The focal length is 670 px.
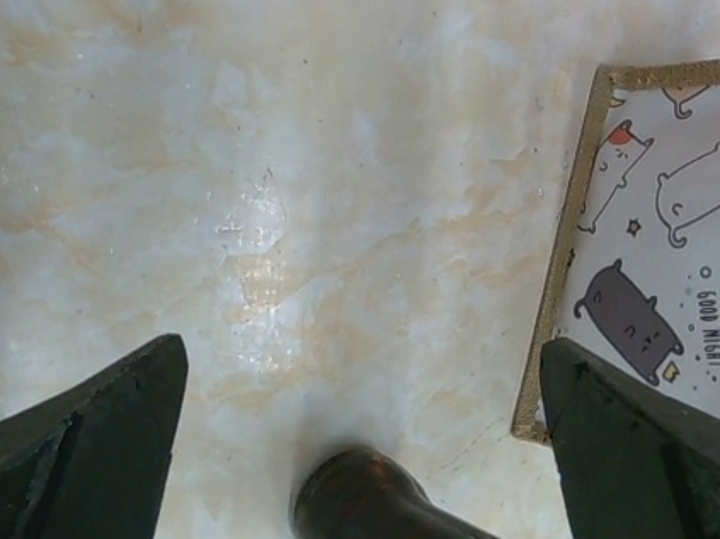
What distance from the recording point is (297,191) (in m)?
0.29

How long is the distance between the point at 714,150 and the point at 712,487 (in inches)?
11.02

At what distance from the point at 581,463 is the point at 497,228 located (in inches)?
9.56

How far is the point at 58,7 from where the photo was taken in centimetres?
22.7

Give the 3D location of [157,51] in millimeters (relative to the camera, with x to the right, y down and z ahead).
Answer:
(-76, -81, 247)

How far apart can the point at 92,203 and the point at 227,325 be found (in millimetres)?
73

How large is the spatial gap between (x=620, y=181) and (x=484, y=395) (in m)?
0.14

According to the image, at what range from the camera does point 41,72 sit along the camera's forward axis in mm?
228

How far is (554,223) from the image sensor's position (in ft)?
1.24

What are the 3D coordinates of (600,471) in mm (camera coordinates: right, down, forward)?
(40, 34, 111)

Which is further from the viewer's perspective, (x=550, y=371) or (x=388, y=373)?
(x=388, y=373)

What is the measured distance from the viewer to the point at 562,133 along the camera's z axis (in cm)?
36.9

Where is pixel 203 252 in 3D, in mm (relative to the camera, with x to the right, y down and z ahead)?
(-63, -7, 269)

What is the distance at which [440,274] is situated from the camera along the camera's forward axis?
33.8 centimetres

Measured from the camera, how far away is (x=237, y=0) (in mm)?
260

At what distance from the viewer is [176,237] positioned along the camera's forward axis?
26.2 cm

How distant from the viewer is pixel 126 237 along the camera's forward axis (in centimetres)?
25.2

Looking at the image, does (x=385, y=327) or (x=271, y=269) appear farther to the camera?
(x=385, y=327)

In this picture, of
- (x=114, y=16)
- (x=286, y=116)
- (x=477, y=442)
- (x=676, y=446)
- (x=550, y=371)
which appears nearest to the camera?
(x=676, y=446)

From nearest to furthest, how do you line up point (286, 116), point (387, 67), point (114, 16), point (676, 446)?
1. point (676, 446)
2. point (114, 16)
3. point (286, 116)
4. point (387, 67)

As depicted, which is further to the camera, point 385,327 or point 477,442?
point 477,442

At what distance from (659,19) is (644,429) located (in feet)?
1.24

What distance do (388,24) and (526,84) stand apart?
0.300ft
